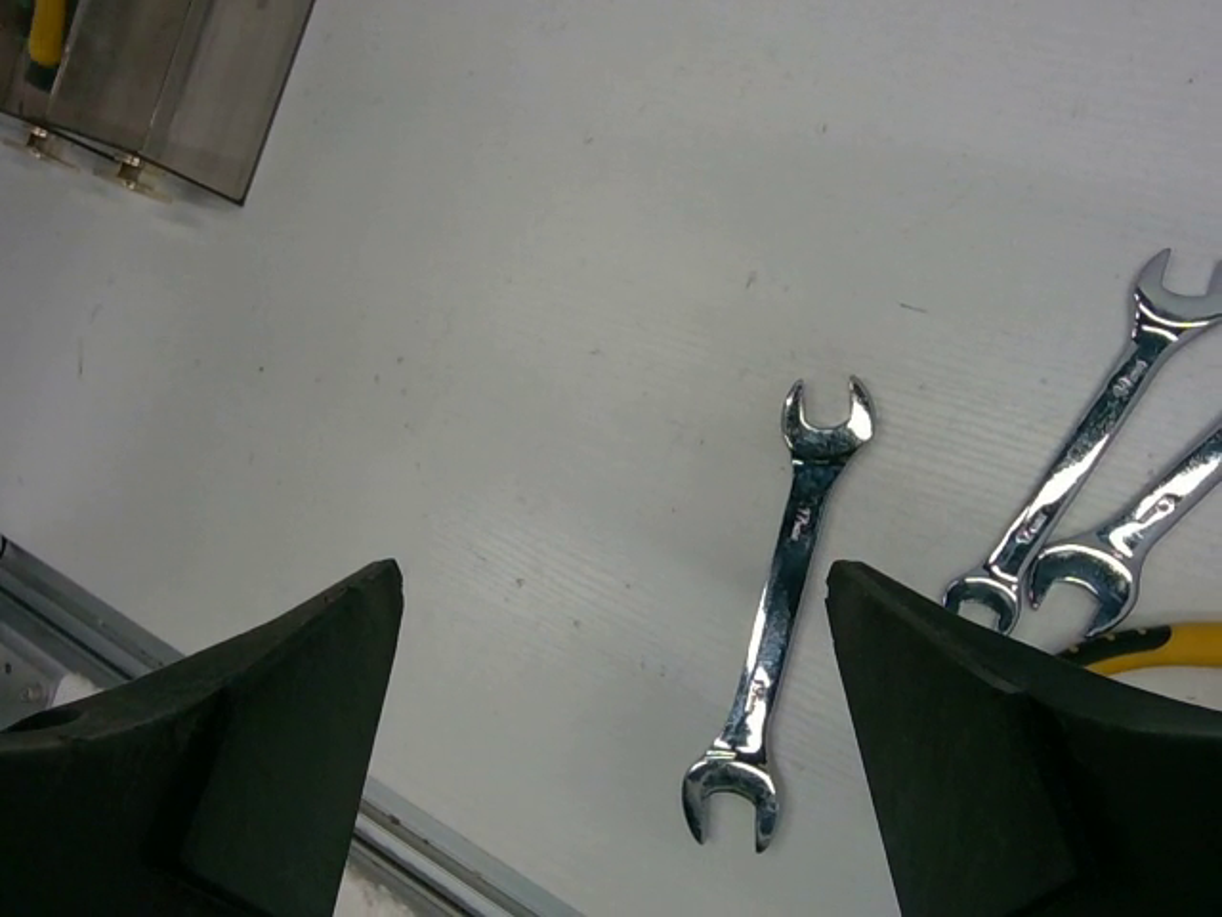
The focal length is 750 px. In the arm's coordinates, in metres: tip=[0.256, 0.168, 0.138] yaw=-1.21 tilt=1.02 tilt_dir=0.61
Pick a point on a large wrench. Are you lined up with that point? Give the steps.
Large wrench: at (1100, 562)
Where the gripper would land, going straight down: (759, 569)
Error right in the image ≈ 0.114 m
Error up in the image ≈ 0.002 m
Image right, in the arm's axes = (cos(yaw), sin(yaw)) = (cos(-1.21), sin(-1.21)) = (0.353, -0.936)
Image up, in the arm's axes = (-sin(yaw), cos(yaw)) = (0.936, 0.353)
Move = error right × image right + error up × image up = 0.114 × (0.353, -0.936) + 0.002 × (0.936, 0.353) = (0.042, -0.106) m
New position = tip + move = (0.256, 0.168) + (0.042, -0.106) = (0.298, 0.062) m
Length of the move = √(0.042² + (-0.106)²) = 0.114 m
Lined up (within 0.02 m)? 0.114 ≥ 0.02, so no
